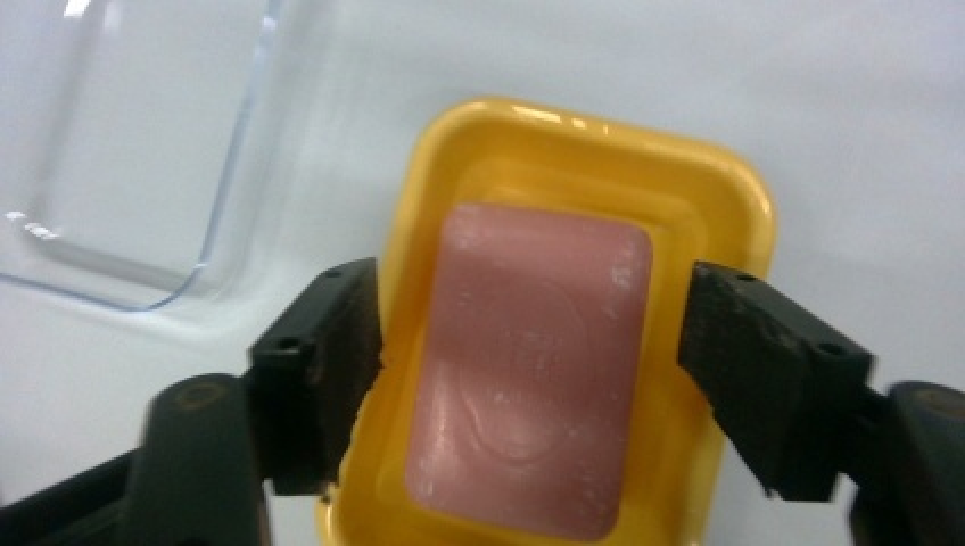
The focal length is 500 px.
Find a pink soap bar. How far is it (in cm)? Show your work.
Location: (520, 424)
Endpoints: (425, 354), (634, 386)
Apparent span = √((634 − 425)² + (386 − 354)²) = 211 px
Physical span ≈ 5.0 cm
Depth = focal length × physical span ÷ apparent span = 500 × 5.0 ÷ 211 = 11.8 cm
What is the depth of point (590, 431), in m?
0.11
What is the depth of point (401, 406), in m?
0.14
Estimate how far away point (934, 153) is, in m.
0.15
